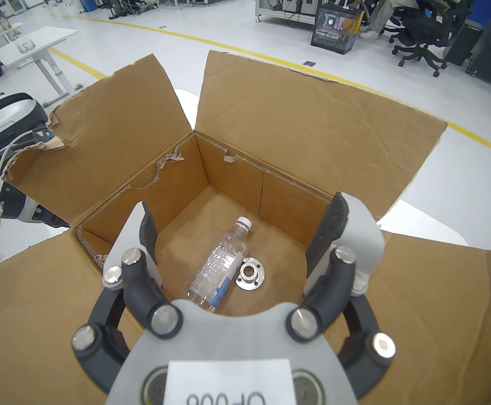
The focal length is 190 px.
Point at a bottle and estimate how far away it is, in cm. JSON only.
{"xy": [218, 272], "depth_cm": 29.6}
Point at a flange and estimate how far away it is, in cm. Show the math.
Pixel: (250, 274)
Edge pixels: (246, 290), (257, 260)
Apparent span = sqrt((257 - 246)^2 + (290 - 260)^2) = 32 px
True span ≈ 5.5 cm
Depth = focal length * true span / apparent span = 190 * 5.5 / 32 = 32.7 cm
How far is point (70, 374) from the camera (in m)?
0.14
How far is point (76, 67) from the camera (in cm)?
234.5
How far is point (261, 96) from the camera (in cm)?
23.7
